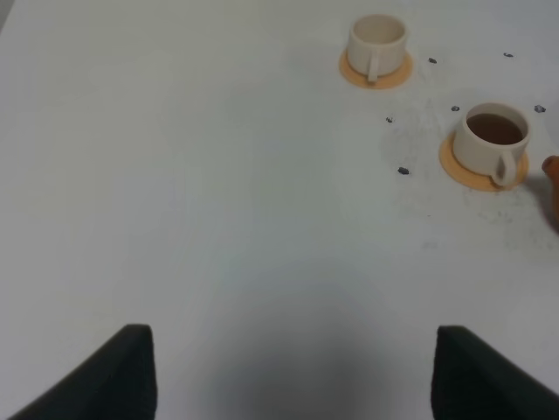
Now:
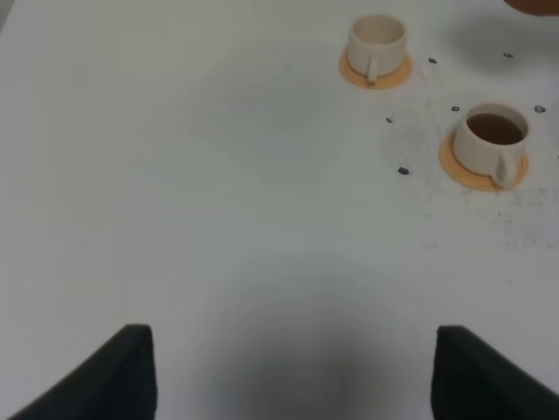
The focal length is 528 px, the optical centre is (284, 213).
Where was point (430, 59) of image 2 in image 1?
[430, 59]
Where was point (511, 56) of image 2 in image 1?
[511, 56]
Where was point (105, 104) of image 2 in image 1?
[105, 104]
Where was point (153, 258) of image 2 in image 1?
[153, 259]
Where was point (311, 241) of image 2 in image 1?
[311, 242]
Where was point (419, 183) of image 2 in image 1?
[419, 183]
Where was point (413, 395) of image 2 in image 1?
[413, 396]
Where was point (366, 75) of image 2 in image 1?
[366, 75]
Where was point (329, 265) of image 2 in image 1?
[329, 265]
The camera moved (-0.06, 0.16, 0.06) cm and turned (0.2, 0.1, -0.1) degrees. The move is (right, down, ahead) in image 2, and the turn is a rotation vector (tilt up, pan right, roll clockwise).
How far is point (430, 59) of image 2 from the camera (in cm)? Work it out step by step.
In image 1: (430, 59)
Lens distortion: small
Corrected for the turn = (430, 59) rotated by (-0.2, -0.1, 0.1) degrees = (429, 61)
Shift in y = 61 − 59 = 2 px, too small to triangulate
Depth by eye ≈ 53.1 cm
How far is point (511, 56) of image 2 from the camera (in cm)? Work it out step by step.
In image 1: (511, 56)
Lens distortion: small
Corrected for the turn = (511, 56) rotated by (-0.2, -0.1, 0.1) degrees = (510, 59)
Shift in y = 59 − 56 = 3 px, too small to triangulate
Depth by eye ≈ 53.3 cm
